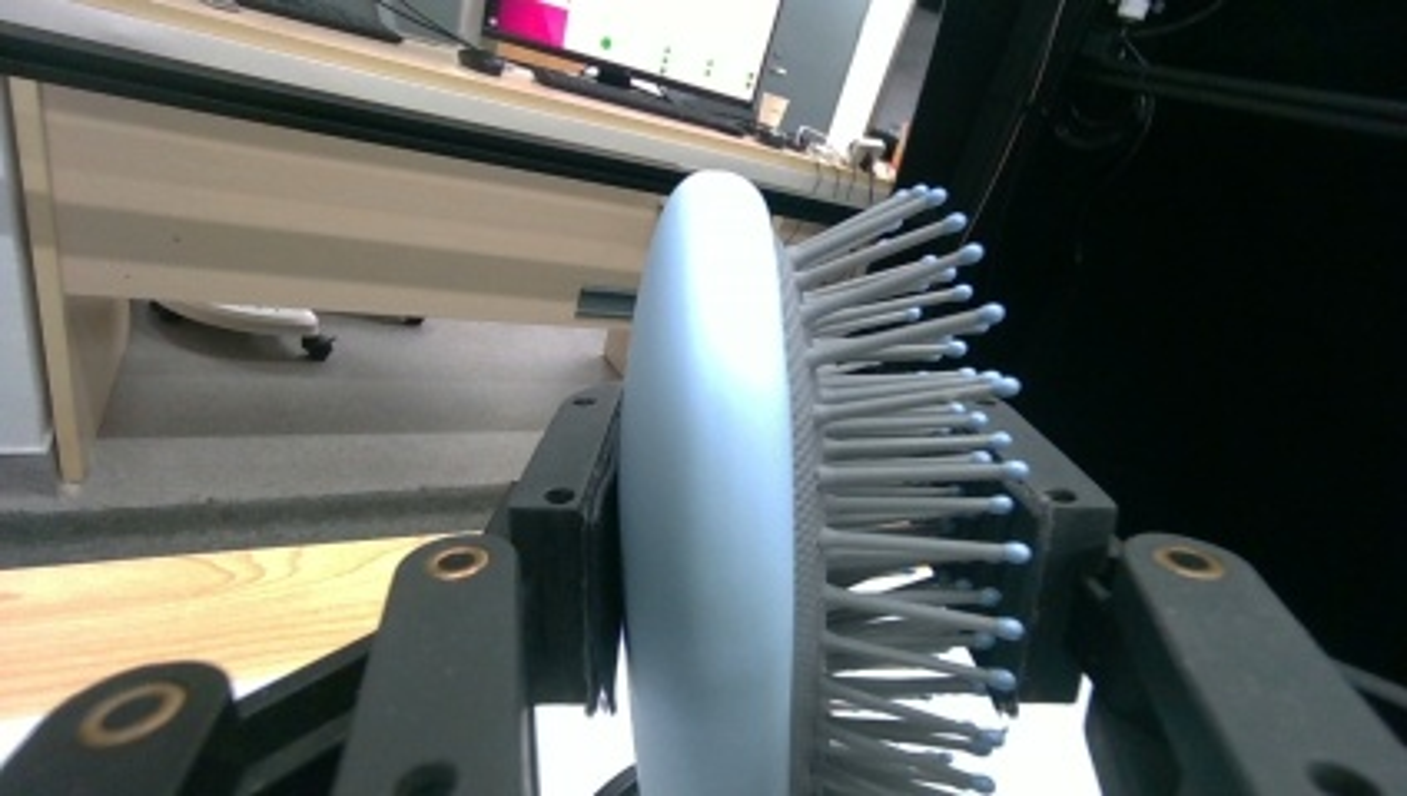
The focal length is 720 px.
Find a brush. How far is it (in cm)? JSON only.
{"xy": [861, 605], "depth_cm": 8.1}
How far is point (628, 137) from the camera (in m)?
1.244
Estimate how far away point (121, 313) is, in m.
1.419
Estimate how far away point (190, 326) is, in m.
1.632
